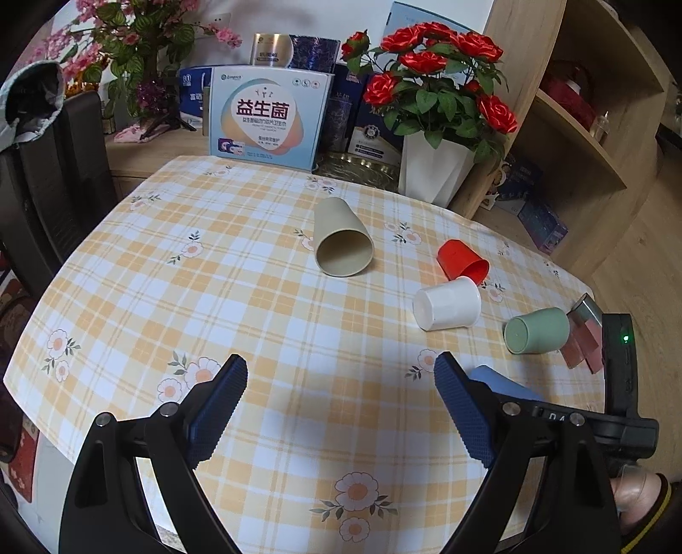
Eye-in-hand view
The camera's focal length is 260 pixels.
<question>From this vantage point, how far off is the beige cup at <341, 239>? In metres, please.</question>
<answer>0.365</answer>
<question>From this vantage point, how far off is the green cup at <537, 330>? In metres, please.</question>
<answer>0.283</answer>
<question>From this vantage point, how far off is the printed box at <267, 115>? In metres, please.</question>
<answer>0.476</answer>
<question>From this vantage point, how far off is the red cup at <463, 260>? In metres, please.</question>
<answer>0.342</answer>
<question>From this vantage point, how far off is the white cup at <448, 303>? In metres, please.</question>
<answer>0.279</answer>
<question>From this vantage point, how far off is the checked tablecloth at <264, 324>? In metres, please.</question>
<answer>0.266</answer>
